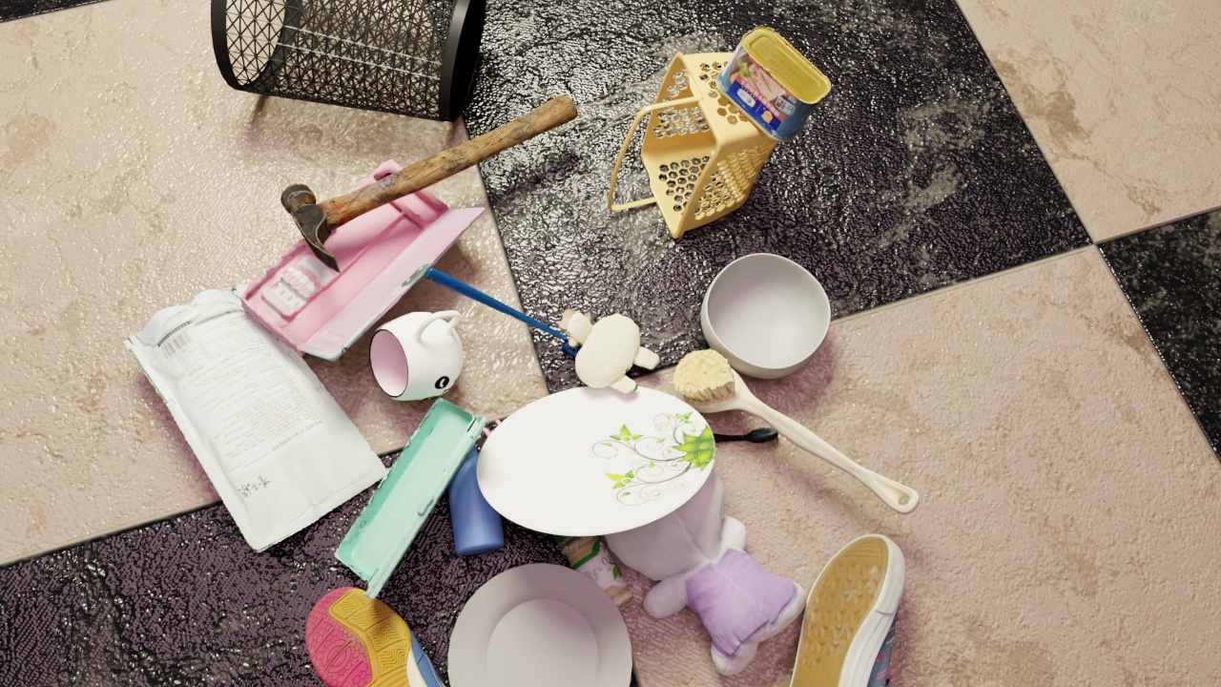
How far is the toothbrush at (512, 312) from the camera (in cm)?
91.2
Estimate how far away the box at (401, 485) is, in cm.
82.7
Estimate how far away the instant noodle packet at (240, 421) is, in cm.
89.3
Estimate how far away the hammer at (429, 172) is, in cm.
93.9
